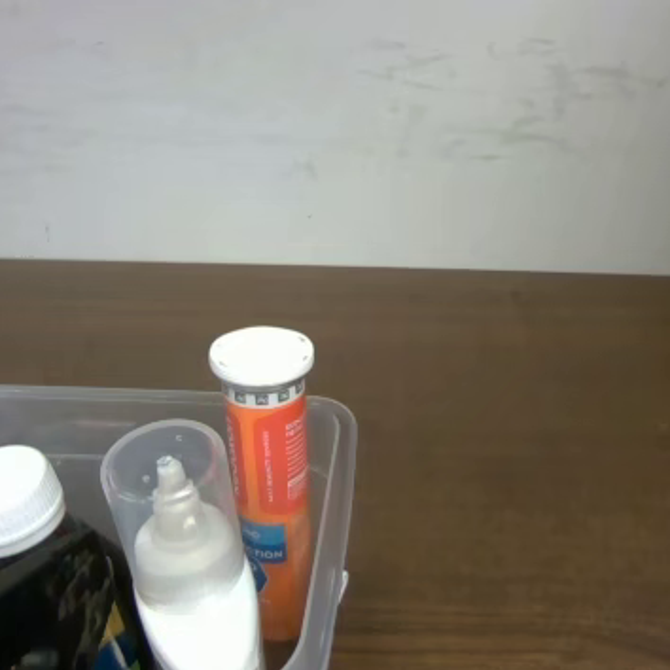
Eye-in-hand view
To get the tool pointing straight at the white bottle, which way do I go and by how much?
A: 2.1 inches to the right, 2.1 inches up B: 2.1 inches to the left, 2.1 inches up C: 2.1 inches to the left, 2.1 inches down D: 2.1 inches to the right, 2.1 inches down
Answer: C: 2.1 inches to the left, 2.1 inches down
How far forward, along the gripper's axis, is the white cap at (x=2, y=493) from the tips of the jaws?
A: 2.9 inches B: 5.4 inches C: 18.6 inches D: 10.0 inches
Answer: A: 2.9 inches
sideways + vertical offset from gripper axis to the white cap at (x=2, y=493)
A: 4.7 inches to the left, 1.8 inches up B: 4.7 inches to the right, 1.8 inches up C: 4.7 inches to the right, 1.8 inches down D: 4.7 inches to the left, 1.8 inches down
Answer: D: 4.7 inches to the left, 1.8 inches down
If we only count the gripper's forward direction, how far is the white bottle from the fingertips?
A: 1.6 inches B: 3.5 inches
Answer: A: 1.6 inches
